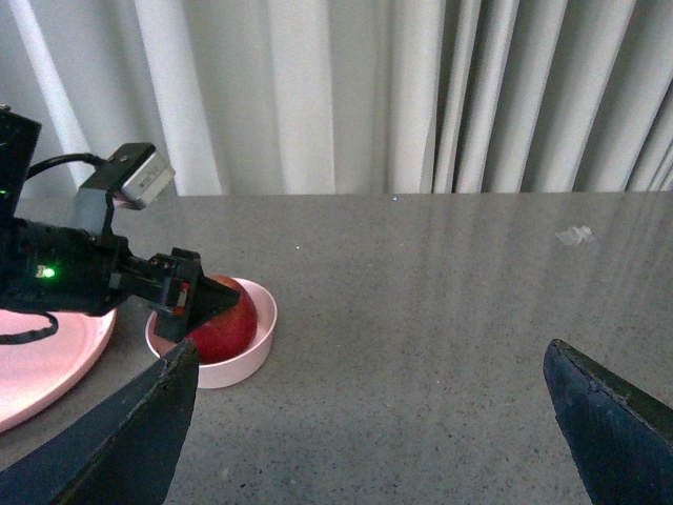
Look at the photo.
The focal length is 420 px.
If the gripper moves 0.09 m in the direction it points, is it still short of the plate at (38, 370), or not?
Yep
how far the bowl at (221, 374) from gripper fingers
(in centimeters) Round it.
28 cm
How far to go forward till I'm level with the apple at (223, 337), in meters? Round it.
0.20 m
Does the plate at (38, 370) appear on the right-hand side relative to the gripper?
Nope
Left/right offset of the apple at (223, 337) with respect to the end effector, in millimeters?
Left 106 mm
